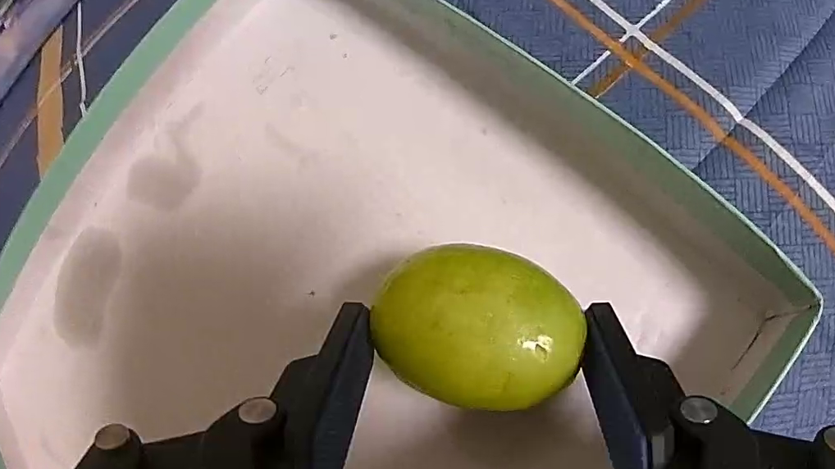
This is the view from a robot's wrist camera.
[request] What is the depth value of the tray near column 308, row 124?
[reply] roughly 171 millimeters
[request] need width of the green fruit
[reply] roughly 48 millimeters
